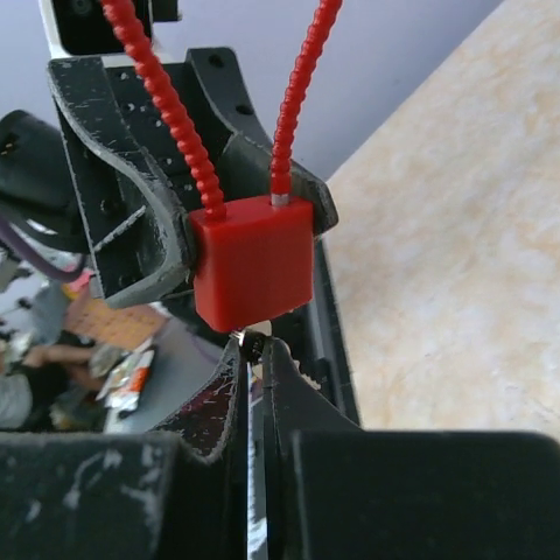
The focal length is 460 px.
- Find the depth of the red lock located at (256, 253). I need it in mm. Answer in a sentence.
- Looking through the camera, the red lock located at (256, 253) is about 118 millimetres away.
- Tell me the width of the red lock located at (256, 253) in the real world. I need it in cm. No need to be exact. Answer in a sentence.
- A gripper closing on the red lock located at (256, 253) needs an opening of about 3 centimetres.
